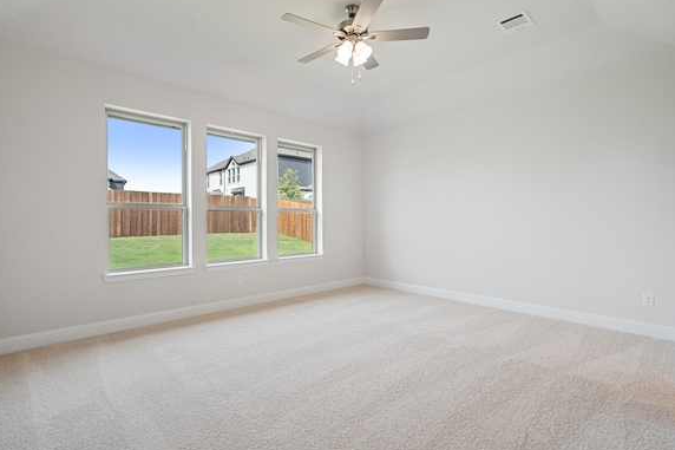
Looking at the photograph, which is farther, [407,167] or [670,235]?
[407,167]

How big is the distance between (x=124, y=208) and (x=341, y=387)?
2952 millimetres

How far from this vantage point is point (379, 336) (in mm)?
3505

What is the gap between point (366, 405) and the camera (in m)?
2.21

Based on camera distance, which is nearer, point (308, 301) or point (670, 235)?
point (670, 235)

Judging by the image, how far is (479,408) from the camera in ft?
7.18

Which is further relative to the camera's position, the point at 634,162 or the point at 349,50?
the point at 634,162

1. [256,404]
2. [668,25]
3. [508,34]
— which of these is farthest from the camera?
[508,34]

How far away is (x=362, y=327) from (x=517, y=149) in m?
2.87

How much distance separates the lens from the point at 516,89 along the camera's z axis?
420 cm

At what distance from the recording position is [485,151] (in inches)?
184

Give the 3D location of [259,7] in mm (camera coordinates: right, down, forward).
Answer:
(-656, -1812, 2912)

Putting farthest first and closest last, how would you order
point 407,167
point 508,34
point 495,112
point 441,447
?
point 407,167 → point 495,112 → point 508,34 → point 441,447

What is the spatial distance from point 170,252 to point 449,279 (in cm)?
369

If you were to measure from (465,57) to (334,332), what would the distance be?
3.23m

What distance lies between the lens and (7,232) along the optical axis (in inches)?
117

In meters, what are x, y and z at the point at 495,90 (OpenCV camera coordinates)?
(1.91, -1.64, 4.30)

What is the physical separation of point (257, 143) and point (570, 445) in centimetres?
445

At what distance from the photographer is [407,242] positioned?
555 centimetres

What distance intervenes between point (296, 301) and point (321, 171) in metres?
2.04

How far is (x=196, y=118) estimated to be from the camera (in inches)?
163

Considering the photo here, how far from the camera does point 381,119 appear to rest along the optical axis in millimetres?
5525

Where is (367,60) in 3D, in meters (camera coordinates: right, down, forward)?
(0.27, -1.49, 3.18)
